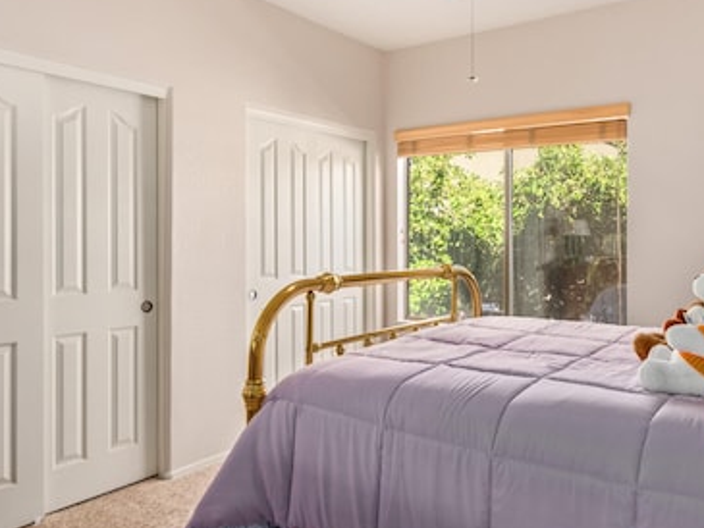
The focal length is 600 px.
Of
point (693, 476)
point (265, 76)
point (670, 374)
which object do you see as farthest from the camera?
point (265, 76)

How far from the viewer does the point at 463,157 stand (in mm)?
4144

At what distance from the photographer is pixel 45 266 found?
9.34 feet

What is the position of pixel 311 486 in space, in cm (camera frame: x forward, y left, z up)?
(175, 10, -61)

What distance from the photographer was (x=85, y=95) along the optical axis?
2.96 metres

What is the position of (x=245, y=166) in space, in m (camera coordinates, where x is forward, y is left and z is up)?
(3.54, 0.58, 0.56)

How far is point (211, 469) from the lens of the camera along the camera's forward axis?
3.38m

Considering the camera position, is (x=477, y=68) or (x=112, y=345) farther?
(x=477, y=68)

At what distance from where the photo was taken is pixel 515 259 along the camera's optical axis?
3.93 meters

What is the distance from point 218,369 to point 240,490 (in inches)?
63.8

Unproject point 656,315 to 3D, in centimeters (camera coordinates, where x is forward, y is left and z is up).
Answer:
(319, -173, -29)

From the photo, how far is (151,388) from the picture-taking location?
10.7ft

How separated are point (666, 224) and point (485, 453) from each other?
234 centimetres

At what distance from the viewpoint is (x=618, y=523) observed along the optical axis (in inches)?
47.1

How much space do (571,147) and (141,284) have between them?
8.51ft

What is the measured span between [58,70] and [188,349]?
1.44 m

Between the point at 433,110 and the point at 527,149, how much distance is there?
753 mm

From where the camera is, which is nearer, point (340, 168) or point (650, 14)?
point (650, 14)

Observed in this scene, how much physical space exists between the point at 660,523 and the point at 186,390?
260 centimetres

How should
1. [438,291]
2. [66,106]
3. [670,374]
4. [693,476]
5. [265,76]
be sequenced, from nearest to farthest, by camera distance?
[693,476] < [670,374] < [66,106] < [265,76] < [438,291]

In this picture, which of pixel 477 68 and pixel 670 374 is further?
pixel 477 68

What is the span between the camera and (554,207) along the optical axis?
3.74 metres

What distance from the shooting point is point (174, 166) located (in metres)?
3.20
